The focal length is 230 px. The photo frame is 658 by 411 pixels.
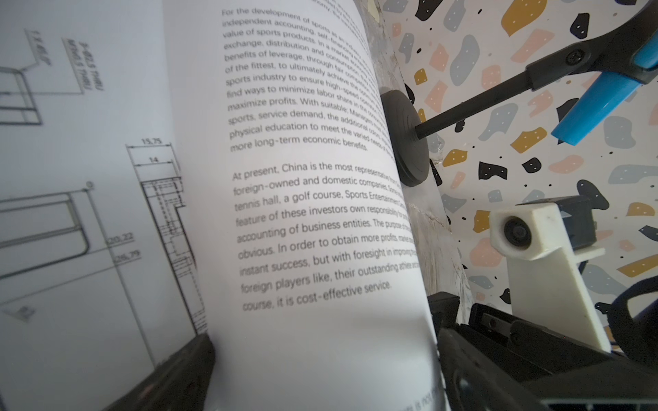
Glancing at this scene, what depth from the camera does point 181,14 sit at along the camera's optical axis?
10.5cm

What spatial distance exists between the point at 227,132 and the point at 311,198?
0.043 metres

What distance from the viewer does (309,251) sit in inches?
3.35

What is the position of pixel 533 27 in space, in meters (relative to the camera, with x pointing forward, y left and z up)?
(0.305, -0.277, 0.233)

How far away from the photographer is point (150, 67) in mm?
99

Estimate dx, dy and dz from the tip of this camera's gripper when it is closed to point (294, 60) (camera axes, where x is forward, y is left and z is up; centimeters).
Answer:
(0.7, 1.2, 11.4)

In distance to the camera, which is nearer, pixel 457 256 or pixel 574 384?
pixel 574 384

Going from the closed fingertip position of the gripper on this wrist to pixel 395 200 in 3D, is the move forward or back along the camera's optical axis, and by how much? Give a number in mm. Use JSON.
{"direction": "forward", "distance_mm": 19}

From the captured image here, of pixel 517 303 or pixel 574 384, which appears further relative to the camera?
pixel 517 303

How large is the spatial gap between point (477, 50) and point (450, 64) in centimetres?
3.6

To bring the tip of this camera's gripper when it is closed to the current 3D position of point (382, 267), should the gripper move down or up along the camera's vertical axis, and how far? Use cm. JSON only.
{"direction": "up", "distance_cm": 3.1}

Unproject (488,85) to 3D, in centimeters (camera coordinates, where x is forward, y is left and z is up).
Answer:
(34.8, -25.0, 18.5)

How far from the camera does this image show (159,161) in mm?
95

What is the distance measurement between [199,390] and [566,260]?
191 millimetres

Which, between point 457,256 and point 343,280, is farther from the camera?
point 457,256

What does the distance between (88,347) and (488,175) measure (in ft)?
1.585

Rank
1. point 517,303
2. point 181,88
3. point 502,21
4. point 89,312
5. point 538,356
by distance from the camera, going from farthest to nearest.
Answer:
1. point 502,21
2. point 517,303
3. point 538,356
4. point 181,88
5. point 89,312

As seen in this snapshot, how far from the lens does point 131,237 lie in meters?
0.085

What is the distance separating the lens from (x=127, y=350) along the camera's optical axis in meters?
0.078

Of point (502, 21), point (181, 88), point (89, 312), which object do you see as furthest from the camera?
point (502, 21)

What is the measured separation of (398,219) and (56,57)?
0.142m

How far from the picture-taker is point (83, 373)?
0.070 meters

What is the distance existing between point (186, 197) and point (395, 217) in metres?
0.093

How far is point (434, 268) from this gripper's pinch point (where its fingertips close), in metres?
0.245

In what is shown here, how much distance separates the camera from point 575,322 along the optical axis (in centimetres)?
12.7

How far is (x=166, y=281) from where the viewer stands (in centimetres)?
9.0

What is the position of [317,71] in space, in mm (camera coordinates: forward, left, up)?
(104, 3, 61)
